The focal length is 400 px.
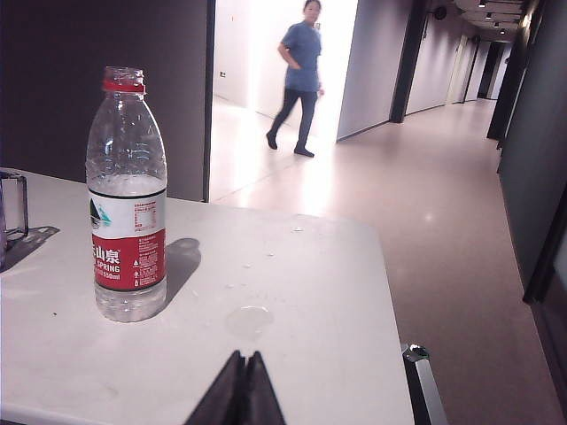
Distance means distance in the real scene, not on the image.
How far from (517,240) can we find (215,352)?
2588 mm

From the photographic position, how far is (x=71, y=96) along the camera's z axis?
1.567 metres

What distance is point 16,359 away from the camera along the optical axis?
12.67 inches

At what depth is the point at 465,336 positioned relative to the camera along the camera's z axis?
1681mm

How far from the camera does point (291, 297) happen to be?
1.472 ft

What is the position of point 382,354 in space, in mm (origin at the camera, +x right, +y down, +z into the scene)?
(87, 133, 374)

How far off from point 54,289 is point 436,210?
304.7 cm

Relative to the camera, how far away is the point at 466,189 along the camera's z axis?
3756 millimetres

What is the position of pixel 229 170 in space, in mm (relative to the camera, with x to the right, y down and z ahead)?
(-521, -357, 3518)

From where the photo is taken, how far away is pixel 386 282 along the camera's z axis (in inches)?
19.68

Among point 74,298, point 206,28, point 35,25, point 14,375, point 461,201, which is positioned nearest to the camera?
point 14,375

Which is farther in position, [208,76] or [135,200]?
[208,76]

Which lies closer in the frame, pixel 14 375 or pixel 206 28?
pixel 14 375

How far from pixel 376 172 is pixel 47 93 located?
10.229 feet

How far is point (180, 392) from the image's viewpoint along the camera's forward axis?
1.016 ft

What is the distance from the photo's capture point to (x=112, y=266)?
1.163 ft

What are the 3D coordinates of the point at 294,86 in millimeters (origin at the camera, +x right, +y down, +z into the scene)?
(57, -1186, 3826)

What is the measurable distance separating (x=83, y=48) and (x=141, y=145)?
1.509 m

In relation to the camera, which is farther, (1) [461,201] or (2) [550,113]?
(1) [461,201]

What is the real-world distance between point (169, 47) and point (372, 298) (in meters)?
1.925

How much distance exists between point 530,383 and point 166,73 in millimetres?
2064

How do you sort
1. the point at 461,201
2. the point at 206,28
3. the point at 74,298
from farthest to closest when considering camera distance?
the point at 461,201 → the point at 206,28 → the point at 74,298

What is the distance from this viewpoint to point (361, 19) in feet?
15.888
